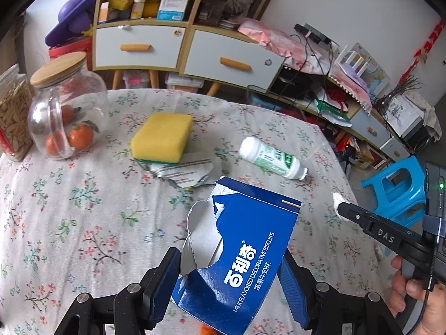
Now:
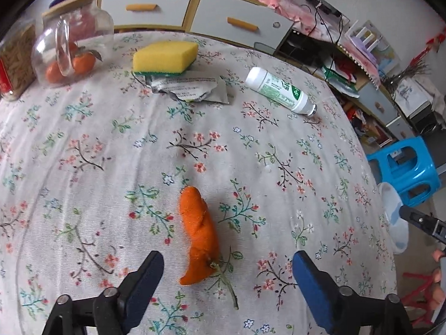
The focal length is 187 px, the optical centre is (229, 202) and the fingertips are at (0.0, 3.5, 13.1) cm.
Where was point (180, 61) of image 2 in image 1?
[176, 151]
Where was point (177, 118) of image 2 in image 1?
[179, 208]
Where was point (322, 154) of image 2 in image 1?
[312, 218]
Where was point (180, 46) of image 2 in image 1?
[176, 129]
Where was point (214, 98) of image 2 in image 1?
[211, 181]
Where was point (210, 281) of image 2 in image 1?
out of view
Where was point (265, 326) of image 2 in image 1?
out of view
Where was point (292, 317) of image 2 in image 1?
out of view
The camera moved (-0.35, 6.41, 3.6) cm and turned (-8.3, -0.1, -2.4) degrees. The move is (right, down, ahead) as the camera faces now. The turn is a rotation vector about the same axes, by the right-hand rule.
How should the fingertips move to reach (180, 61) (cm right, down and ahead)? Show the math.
Match in image 1: (176, 151)
Lens distortion: too large to triangulate
Depth: about 15.3 cm
Right of the camera: about -5.3 cm
Down from the camera: about -15.1 cm
Offset = (right, down, depth) - fingertips = (-5.3, -15.1, 15.3) - (0.0, 3.5, 13.1) = (-5.3, -18.6, 2.2) cm
Would closing now pinch that exact spot? no
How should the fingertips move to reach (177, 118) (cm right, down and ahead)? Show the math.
Match in image 1: (179, 208)
Lens distortion: too large to triangulate
Depth: about 18.1 cm
Right of the camera: about -5.7 cm
Down from the camera: about -9.0 cm
Offset = (right, down, depth) - fingertips = (-5.7, -9.0, 18.1) - (0.0, 3.5, 13.1) = (-5.7, -12.5, 5.0) cm
Would closing now pinch that exact spot? no
